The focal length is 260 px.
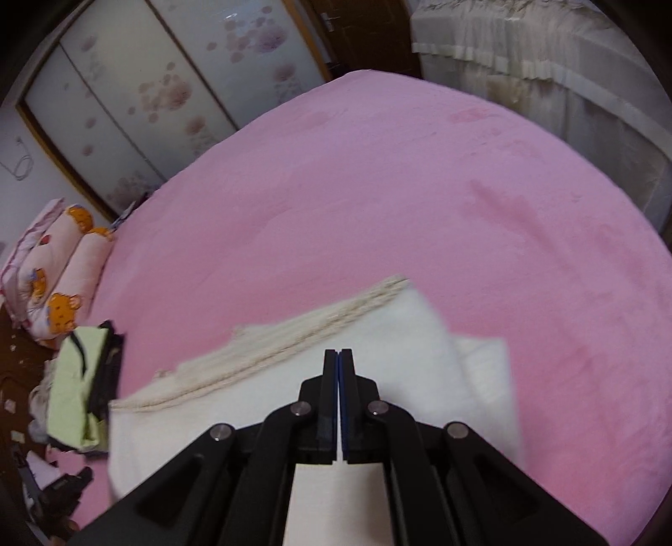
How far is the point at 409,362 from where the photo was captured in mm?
192

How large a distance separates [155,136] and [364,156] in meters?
1.848

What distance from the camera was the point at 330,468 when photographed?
16.6cm

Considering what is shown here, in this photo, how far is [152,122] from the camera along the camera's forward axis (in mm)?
1201

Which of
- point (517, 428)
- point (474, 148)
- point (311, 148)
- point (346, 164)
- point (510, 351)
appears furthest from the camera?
point (311, 148)

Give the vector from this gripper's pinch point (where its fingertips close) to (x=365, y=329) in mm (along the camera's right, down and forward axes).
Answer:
(26, 0, 93)

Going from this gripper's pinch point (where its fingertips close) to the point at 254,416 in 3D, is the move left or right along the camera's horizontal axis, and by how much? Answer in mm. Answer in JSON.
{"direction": "left", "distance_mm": 76}

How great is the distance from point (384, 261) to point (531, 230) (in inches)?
6.55

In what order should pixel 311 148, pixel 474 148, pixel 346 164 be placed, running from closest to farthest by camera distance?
pixel 474 148 → pixel 346 164 → pixel 311 148

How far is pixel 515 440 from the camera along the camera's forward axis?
0.127 meters

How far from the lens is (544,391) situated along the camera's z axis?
0.446ft

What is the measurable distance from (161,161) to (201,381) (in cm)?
199.1

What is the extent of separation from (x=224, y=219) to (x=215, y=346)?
0.943 feet

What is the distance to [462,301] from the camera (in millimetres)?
206

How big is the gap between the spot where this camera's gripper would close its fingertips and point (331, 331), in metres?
0.103

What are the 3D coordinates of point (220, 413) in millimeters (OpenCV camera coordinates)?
(-119, 132, 228)

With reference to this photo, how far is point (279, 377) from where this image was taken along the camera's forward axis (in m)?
0.226

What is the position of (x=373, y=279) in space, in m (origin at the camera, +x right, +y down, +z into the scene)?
(0.039, -0.008, 0.256)

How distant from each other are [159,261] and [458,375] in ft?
2.168

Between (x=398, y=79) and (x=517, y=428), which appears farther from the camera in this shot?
(x=398, y=79)

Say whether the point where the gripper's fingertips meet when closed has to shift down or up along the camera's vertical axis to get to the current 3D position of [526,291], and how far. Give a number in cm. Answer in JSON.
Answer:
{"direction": "up", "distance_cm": 3.3}

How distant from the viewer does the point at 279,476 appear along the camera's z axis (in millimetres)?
50

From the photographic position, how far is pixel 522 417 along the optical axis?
136 millimetres

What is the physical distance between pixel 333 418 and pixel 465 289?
0.182 meters

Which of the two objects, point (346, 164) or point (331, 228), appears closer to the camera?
point (331, 228)

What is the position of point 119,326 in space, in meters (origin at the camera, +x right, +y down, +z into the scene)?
(-0.547, 0.099, 0.478)

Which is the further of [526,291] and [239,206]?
[239,206]
